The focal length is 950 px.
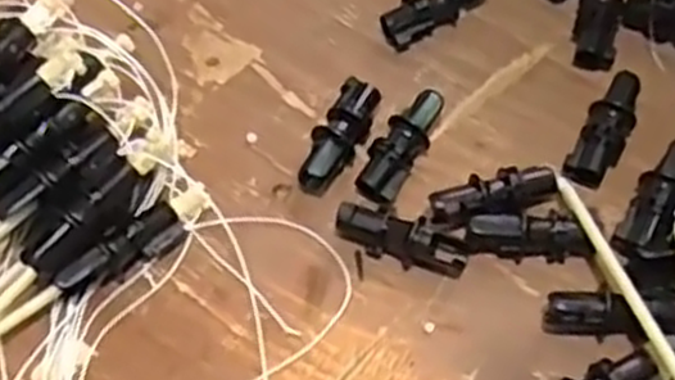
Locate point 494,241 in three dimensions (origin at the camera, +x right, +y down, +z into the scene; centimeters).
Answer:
(7.8, 2.6, 46.9)

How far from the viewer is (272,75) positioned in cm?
54.4

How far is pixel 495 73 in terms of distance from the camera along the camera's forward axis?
1.760 ft

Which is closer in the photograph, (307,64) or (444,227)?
(444,227)

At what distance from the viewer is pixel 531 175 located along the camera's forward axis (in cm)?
47.6

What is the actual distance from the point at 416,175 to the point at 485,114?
57mm

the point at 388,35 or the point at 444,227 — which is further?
the point at 388,35

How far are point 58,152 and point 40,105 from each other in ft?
0.08

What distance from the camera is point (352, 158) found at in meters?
0.50

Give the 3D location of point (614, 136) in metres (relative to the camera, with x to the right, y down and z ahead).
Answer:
(0.144, -0.028, 0.489)

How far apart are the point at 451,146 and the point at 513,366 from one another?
0.426 feet

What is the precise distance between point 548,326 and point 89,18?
319 mm

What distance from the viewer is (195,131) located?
0.53 metres

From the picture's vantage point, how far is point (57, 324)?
18.25 inches

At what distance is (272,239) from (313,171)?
1.62 inches

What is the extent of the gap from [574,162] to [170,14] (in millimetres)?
252

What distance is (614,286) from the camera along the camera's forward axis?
17.06 inches

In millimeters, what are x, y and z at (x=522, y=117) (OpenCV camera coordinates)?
(103, -40, 522)

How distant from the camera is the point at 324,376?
0.44 metres

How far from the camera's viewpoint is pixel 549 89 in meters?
0.53

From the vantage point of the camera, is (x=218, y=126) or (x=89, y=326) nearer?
(x=89, y=326)
